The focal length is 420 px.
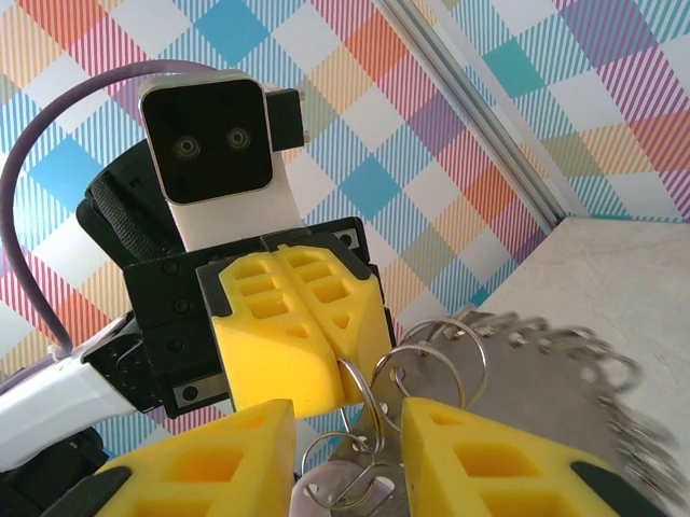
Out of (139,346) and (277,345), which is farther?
(139,346)

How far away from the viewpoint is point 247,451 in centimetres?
6.8

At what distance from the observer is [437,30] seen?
2.390 ft

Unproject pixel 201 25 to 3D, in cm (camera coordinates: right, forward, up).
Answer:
(-22.3, 67.6, 37.8)

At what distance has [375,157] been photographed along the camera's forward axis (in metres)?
0.771

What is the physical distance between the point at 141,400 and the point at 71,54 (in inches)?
24.17

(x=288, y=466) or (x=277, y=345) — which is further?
(x=277, y=345)

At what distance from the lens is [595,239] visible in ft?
2.296

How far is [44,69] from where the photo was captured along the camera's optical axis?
2.084 ft

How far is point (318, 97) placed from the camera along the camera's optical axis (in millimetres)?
735

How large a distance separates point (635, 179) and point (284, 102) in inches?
26.20

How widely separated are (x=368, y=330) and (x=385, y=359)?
0.047 feet

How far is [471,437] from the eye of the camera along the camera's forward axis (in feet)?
0.232

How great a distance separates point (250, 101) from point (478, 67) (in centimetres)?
68.2

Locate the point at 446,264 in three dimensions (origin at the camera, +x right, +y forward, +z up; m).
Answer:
(0.210, 0.833, -0.009)

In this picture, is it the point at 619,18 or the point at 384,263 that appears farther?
the point at 384,263

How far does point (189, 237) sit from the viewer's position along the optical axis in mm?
170
